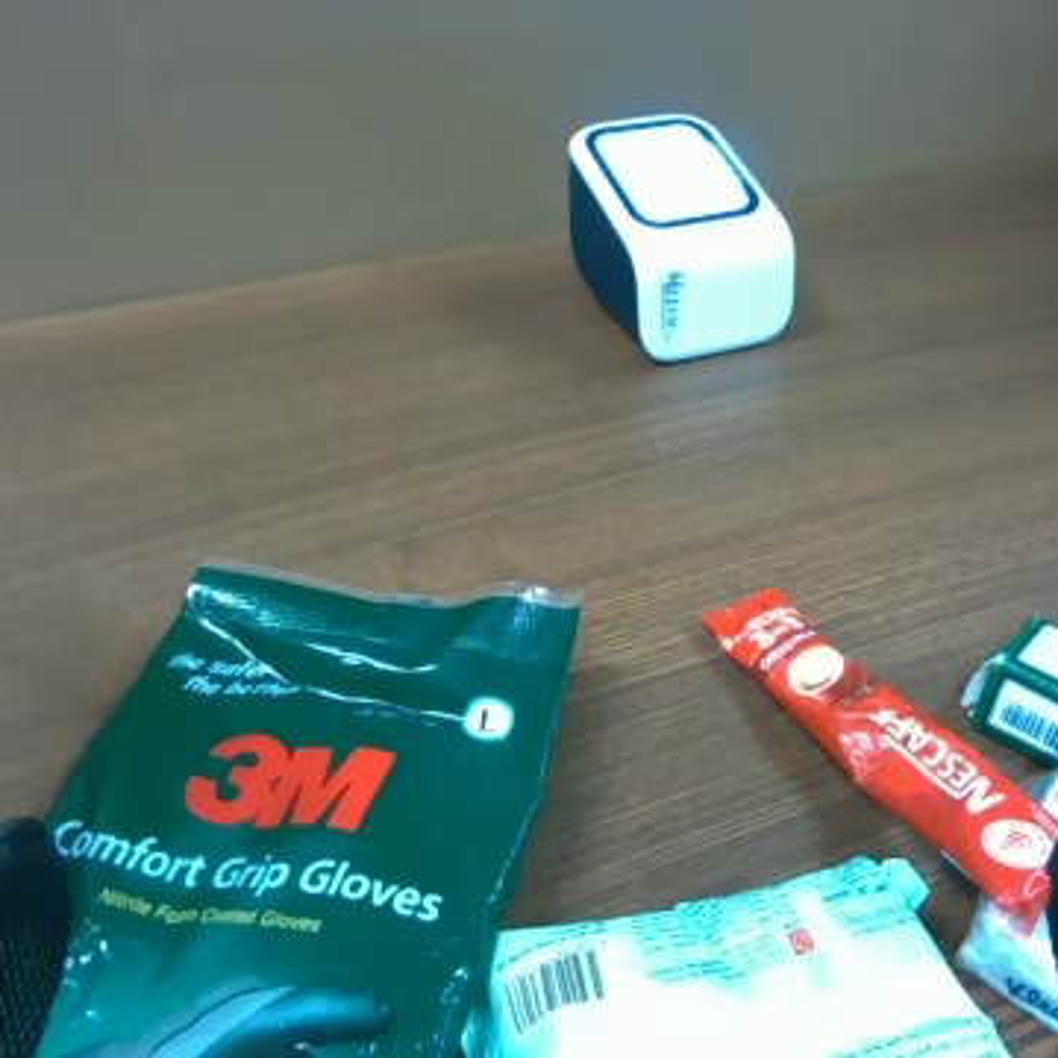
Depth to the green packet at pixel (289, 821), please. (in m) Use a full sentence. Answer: The camera is separated from the green packet at pixel (289, 821) by 0.253 m.
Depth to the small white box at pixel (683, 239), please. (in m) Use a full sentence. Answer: The camera is separated from the small white box at pixel (683, 239) by 0.461 m.
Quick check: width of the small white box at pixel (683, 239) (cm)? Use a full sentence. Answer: The small white box at pixel (683, 239) is roughly 11.4 cm across.
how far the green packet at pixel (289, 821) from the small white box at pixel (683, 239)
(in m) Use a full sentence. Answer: The distance separating the green packet at pixel (289, 821) and the small white box at pixel (683, 239) is roughly 0.329 m.
